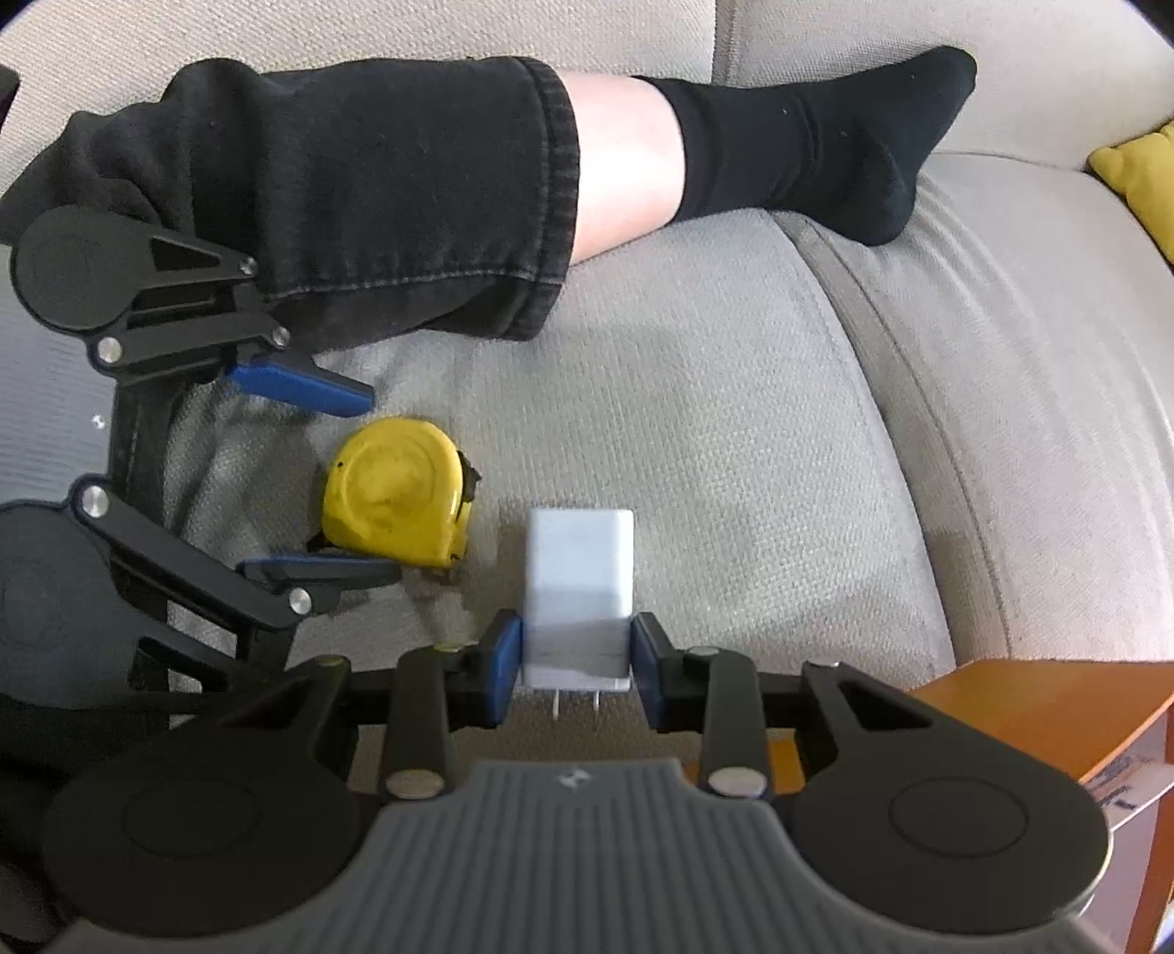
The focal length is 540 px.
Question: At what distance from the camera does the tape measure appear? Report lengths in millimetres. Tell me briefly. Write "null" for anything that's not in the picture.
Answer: It's 181 millimeters away.

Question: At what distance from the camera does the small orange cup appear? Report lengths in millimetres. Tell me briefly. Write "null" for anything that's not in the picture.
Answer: null

